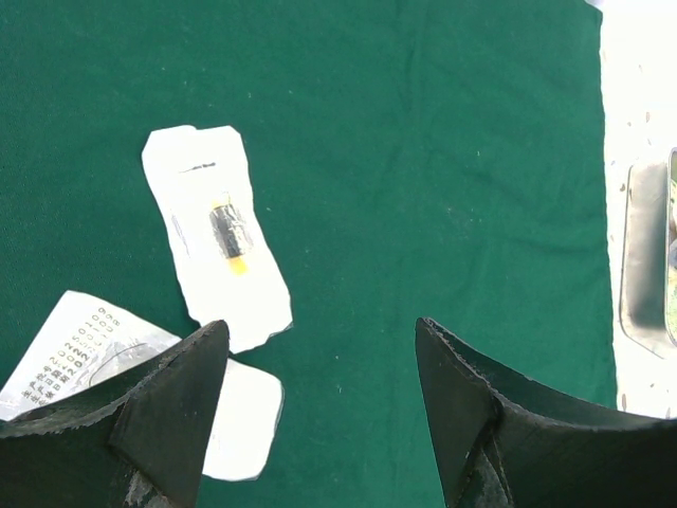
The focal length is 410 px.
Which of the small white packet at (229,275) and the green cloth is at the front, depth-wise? small white packet
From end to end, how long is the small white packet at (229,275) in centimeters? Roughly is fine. 11
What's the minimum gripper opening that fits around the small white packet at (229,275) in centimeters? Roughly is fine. 5
